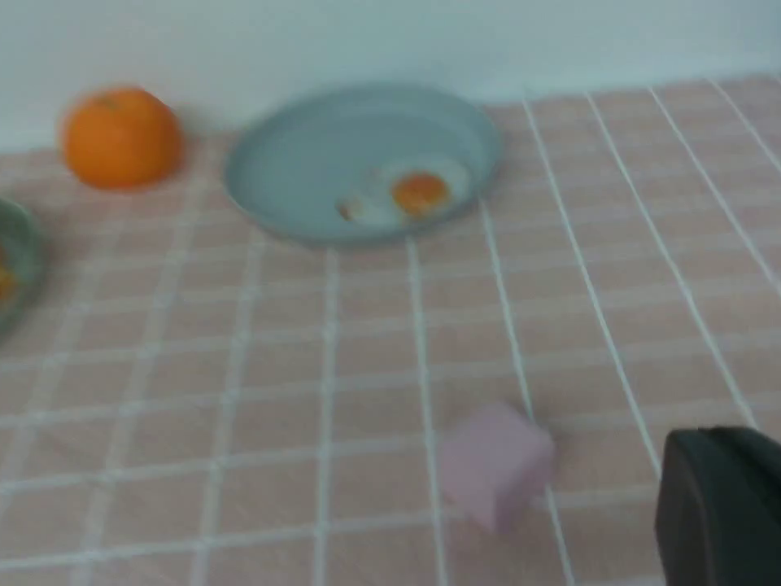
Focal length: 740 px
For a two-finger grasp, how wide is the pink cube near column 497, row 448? 4.1 cm
